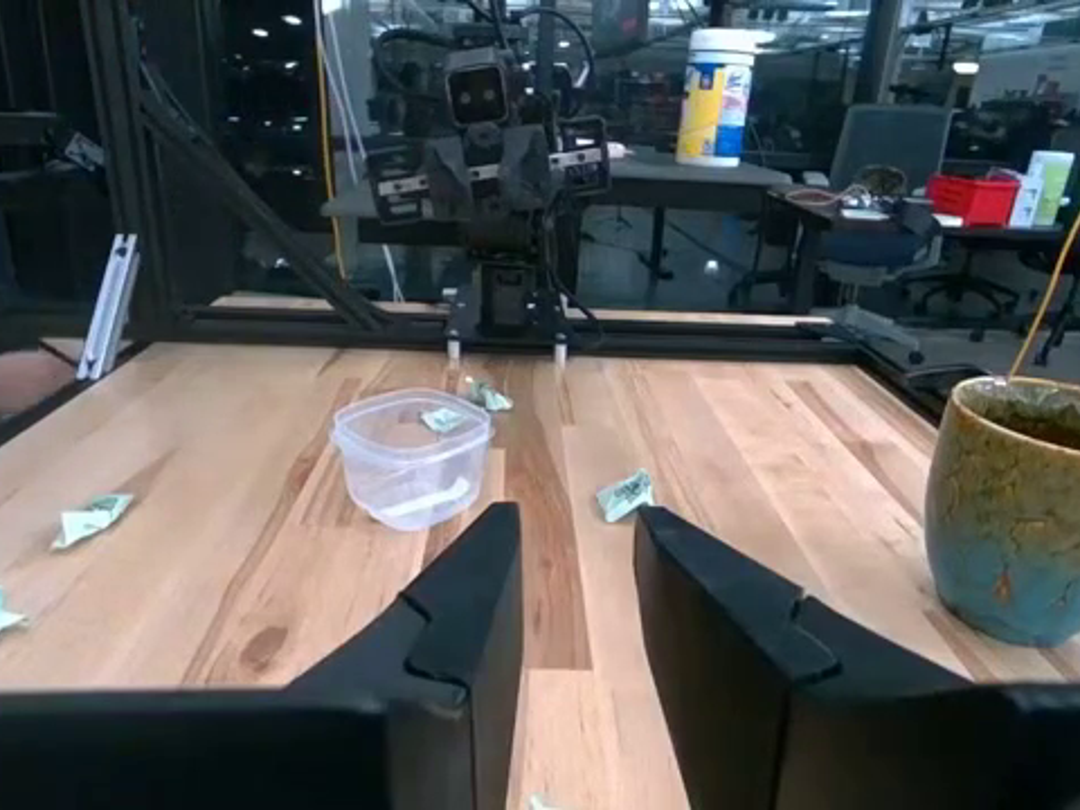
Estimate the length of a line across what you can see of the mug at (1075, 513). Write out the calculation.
True size ≈ 12.5 cm
Opposite edges: (1075, 385), (1075, 633)
Size in the image = 633 − 385 = 248 px
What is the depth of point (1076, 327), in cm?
325.0
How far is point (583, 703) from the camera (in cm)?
31.6
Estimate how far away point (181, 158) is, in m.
0.67
